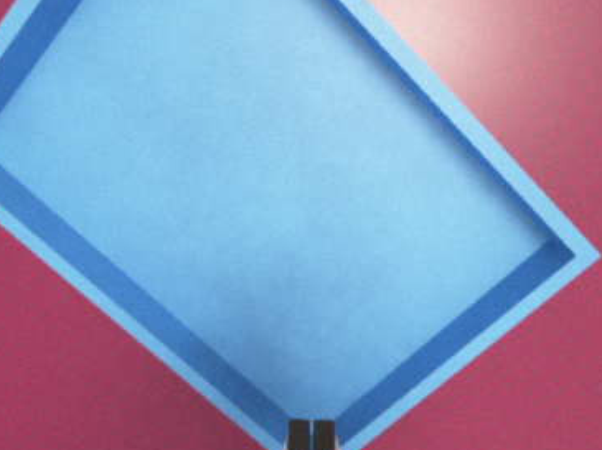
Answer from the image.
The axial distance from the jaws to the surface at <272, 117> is 15.2 centimetres.
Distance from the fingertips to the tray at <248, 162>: 16.5 centimetres.
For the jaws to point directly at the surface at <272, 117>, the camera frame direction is up.
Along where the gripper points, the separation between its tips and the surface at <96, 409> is 15.2 centimetres.
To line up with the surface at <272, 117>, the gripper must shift left.
